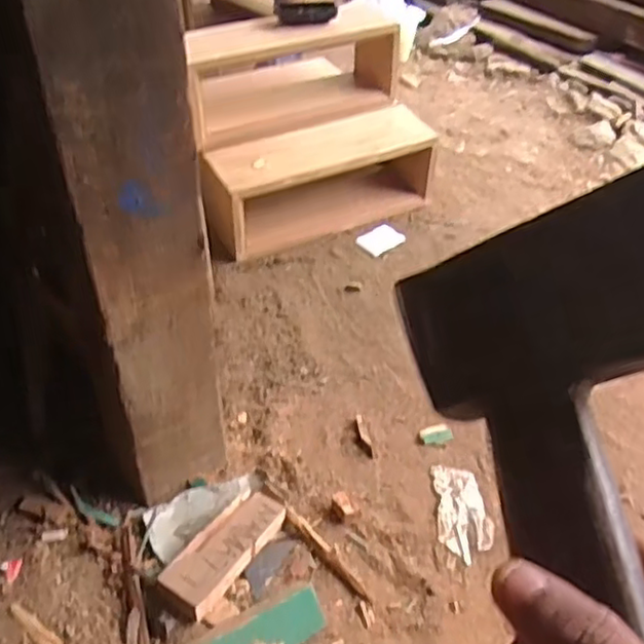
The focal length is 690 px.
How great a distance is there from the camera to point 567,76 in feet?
5.827

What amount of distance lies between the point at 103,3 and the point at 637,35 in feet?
5.628

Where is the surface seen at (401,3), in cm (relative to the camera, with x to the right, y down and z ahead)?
(20.7, -83.4, 182.0)

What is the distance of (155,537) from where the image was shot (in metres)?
0.804

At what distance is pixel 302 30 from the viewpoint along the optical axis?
3.880 ft

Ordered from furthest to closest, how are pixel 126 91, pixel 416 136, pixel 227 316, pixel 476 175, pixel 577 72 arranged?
pixel 577 72, pixel 476 175, pixel 416 136, pixel 227 316, pixel 126 91

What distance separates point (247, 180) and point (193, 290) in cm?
49.7

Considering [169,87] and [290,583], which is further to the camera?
[290,583]

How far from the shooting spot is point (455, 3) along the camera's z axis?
2.007m

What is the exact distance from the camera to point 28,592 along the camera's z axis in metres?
0.748

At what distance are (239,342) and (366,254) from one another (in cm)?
30.2

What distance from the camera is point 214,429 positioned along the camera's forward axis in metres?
0.828

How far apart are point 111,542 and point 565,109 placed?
1.422 metres

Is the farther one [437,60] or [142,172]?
[437,60]

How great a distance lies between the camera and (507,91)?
5.724ft

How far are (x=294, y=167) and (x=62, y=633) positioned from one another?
76.2cm

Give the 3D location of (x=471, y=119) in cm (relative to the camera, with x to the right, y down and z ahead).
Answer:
(34.3, -46.3, 158.8)

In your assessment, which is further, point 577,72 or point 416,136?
point 577,72

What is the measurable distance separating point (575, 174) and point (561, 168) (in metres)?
0.033

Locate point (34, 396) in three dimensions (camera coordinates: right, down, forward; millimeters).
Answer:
(-345, 90, 832)

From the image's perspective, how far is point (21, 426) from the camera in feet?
2.742

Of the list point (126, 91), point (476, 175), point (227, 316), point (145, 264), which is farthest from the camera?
point (476, 175)

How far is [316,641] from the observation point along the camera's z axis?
725 mm
